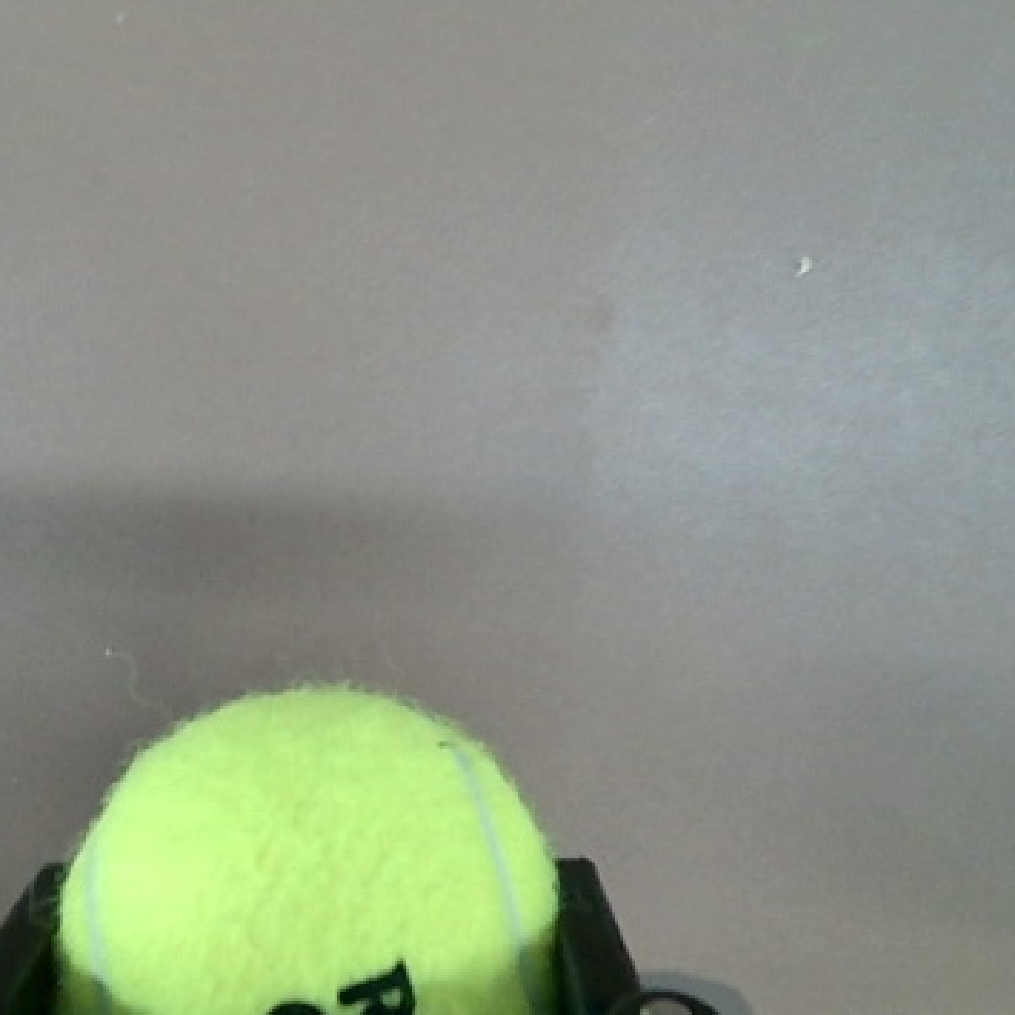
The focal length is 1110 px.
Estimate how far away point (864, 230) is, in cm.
29.4
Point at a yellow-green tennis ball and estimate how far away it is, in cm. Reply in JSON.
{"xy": [310, 893], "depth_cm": 11.7}
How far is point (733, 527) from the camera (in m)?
0.302
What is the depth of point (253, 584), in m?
0.317
